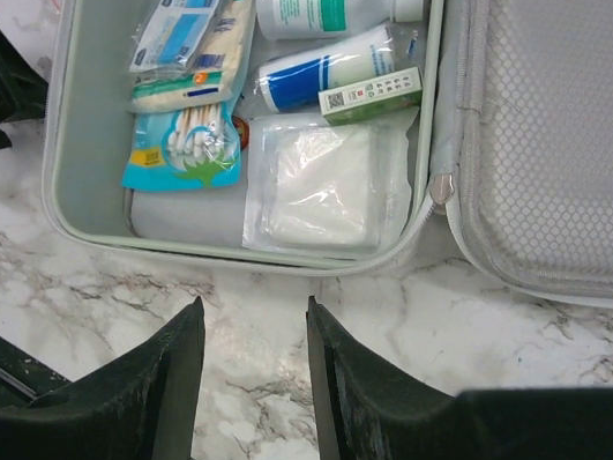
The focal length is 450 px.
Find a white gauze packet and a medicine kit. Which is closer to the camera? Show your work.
White gauze packet: pixel (322, 190), depth ≈ 27.3 cm
Medicine kit: pixel (189, 251), depth ≈ 24.3 cm
Compare the depths: 24.3 < 27.3
Closer: medicine kit
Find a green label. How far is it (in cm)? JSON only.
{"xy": [328, 1], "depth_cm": 26.3}
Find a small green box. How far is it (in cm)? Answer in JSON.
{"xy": [371, 95], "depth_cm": 25.3}
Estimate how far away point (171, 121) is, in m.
0.309
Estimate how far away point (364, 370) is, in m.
0.090
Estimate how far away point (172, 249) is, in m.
0.247
